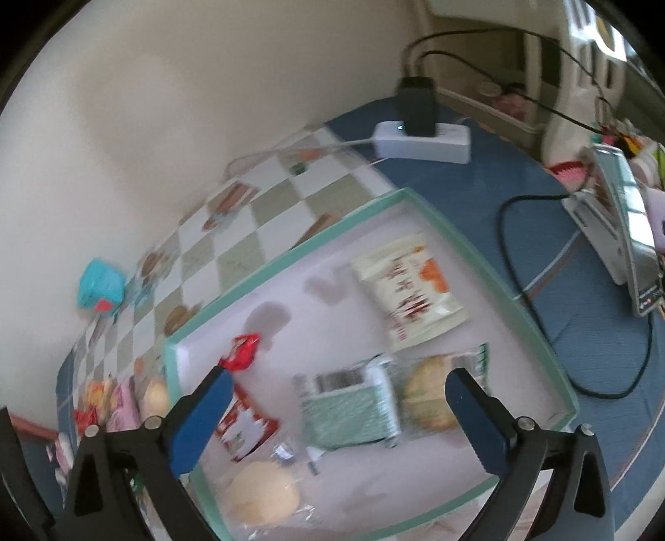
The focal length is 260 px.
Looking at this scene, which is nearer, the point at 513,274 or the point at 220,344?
the point at 513,274

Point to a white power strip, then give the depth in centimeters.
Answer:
(423, 140), 23.7 centimeters

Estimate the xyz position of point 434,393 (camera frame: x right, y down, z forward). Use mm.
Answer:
(61, 62, 141)

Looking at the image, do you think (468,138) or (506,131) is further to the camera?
(506,131)

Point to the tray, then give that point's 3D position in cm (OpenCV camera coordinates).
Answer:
[291,254], at (-4.0, -3.4, 22.1)

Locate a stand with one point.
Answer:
[601, 229]

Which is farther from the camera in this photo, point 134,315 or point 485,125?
point 134,315

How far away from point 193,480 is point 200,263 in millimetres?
260

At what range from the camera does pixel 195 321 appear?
0.226 meters

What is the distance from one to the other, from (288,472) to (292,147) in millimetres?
394

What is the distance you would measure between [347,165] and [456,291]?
0.669 feet

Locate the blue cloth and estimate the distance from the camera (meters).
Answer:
[519, 175], 0.211 meters

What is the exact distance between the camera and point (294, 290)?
233 mm

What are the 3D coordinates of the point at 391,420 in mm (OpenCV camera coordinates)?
(33, 77, 138)

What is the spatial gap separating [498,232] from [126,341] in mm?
512

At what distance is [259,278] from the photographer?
0.225 meters

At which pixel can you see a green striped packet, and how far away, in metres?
(348, 410), 0.146 metres

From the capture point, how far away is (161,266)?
341 mm

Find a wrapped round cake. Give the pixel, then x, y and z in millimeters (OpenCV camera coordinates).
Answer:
(427, 398), at (56, 65, 141)

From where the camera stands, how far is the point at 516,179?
0.210m

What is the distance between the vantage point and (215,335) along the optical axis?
24.0 centimetres

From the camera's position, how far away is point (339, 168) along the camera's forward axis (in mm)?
291

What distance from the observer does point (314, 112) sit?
34.7 centimetres
